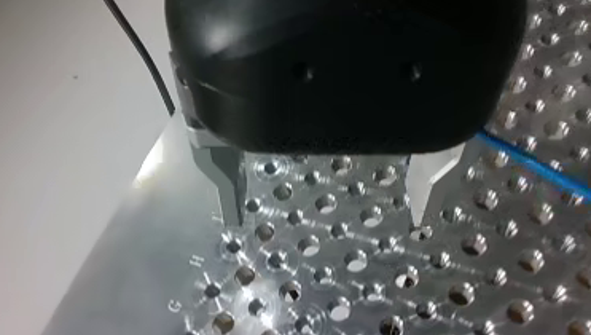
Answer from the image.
| depth reading for the spot at (56, 93) | 1264 millimetres |
| est. distance the spot at (139, 326) to the spot at (56, 93) | 1235 millimetres |
| measured depth of the spot at (113, 297) | 199 millimetres |
| the spot at (85, 90) distance from viewpoint | 1250 millimetres |
| distance between the spot at (577, 136) and the spot at (85, 90) | 1249 millimetres |
| camera-nearest of the spot at (577, 136) and the spot at (120, 67) | The spot at (577, 136) |
| greater camera distance (the spot at (104, 137), the spot at (139, 326)) | The spot at (104, 137) |
| the spot at (113, 297) / the spot at (120, 67) distance | 1179 millimetres |
